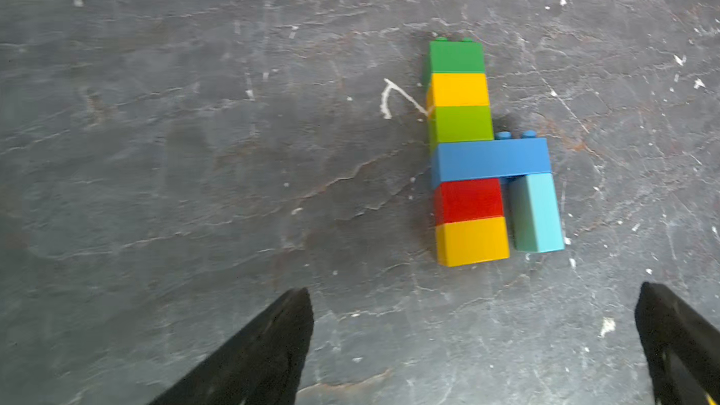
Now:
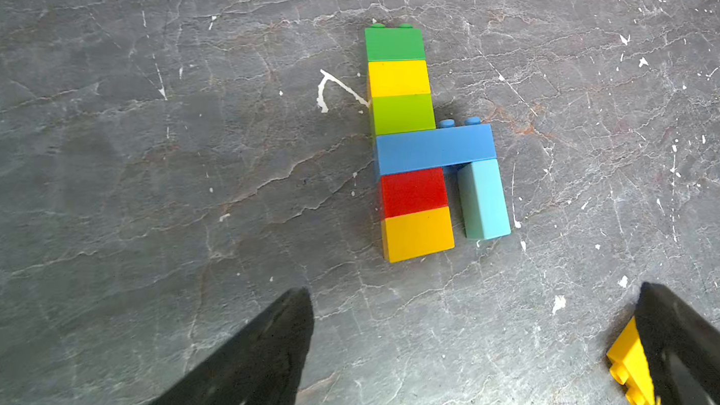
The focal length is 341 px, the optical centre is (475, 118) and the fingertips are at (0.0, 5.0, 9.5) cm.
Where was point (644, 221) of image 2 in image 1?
[699, 249]
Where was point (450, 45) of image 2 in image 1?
[504, 59]
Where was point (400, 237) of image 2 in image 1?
[457, 243]
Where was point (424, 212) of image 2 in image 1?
[480, 220]
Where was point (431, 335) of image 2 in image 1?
[480, 343]
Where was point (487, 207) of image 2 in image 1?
[541, 221]
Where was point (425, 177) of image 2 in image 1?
[482, 186]
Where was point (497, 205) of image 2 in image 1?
[551, 219]
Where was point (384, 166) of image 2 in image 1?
[444, 173]
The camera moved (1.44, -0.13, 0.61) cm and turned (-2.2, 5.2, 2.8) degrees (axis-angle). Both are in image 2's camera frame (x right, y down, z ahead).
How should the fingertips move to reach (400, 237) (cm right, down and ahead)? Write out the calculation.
Match in image 1: (457, 243)
Lens distortion: small
With the camera's turn undone = (457, 243) rotated by (2.2, -5.2, -2.8) degrees = (432, 231)
Parallax in x = 432 - 400 = 32 px
Pixels from centre = 432 - 475 = -43 px
Depth = (focal length × move right - pixels from centre × move ahead) / parallax = (341 × 1.44 - (-43) × 0.61) / 32 = (491.04 - (-26.23)) / 32 = 517.27 / 32 = 16.2 cm
Right of the camera ≈ -3.6 cm
Down from the camera ≈ 5.3 cm
Offset = (right, down, depth) - fingertips = (-3.6, 5.3, 16.2) - (0.0, 5.0, 9.5) = (-3.6, 0.3, 6.7) cm
Would the fingertips close on that exact spot? no
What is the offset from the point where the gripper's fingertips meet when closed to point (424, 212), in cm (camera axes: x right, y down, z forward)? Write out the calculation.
Match in image 1: (480, 220)
Lens distortion: small
With the camera's turn undone = (480, 220) rotated by (2.2, -5.2, -2.8) degrees = (454, 206)
Parallax in x = 454 - 424 = 30 px
Pixels from centre = 454 - 475 = -21 px
Depth = (focal length × move right - pixels from centre × move ahead) / parallax = (341 × 1.44 - (-21) × 0.61) / 30 = (491.04 - (-12.81)) / 30 = 503.85 / 30 = 16.8 cm
Right of the camera ≈ -2.5 cm
Down from the camera ≈ 4.3 cm
Offset = (right, down, depth) - fingertips = (-2.5, 4.3, 16.8) - (0.0, 5.0, 9.5) = (-2.5, -0.7, 7.3) cm
Would the fingertips close on that exact spot? no
